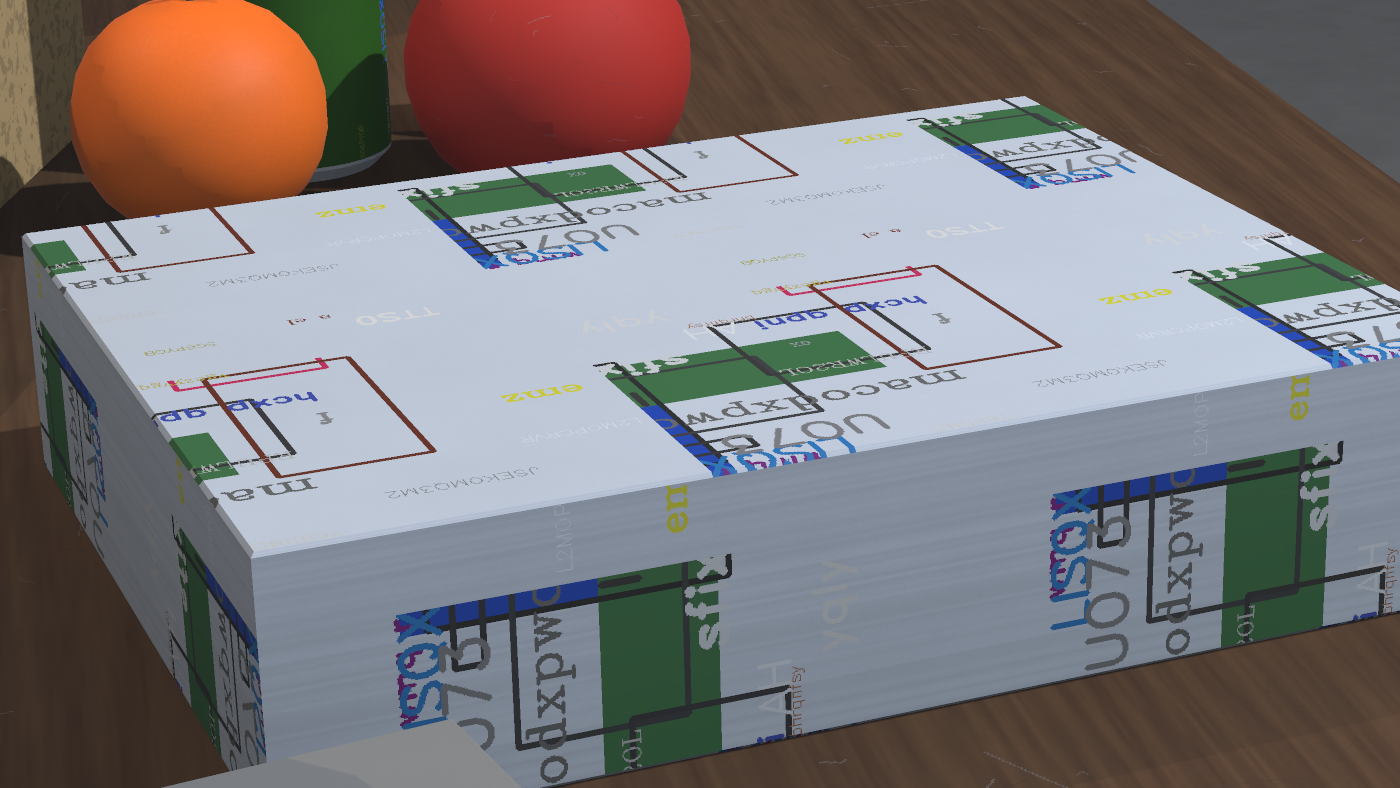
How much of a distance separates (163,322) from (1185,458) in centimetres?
19.9

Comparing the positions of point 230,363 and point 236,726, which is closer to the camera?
point 236,726

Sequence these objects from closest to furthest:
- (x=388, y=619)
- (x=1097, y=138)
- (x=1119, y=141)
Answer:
1. (x=388, y=619)
2. (x=1097, y=138)
3. (x=1119, y=141)

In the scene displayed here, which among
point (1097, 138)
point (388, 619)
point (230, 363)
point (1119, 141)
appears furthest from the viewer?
point (1119, 141)

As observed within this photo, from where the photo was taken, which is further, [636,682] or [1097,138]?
[1097,138]

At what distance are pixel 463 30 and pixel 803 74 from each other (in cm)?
17.6

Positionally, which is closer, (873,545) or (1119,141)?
(873,545)

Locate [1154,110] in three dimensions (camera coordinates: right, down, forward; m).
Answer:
(0.132, -0.082, 0.961)

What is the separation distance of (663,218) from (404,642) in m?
0.171

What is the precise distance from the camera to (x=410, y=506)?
1.816 feet

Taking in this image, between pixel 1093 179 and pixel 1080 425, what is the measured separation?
139 millimetres

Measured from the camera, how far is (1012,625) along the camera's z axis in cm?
59.8

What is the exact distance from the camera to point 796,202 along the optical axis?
2.319 ft

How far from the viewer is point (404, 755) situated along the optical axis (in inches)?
20.32

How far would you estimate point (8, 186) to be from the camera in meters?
0.902

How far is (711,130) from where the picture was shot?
3.124ft

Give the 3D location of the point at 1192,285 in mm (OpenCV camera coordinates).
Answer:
(97, -21, 650)

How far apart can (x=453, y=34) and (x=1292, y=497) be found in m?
0.322

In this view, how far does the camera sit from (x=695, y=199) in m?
0.711

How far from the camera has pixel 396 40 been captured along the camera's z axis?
1057 mm

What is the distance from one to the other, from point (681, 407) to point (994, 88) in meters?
0.414

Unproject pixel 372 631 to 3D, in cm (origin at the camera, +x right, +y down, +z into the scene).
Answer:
(-5.4, 3.9, 54.9)

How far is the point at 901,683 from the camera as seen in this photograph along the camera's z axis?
0.593m
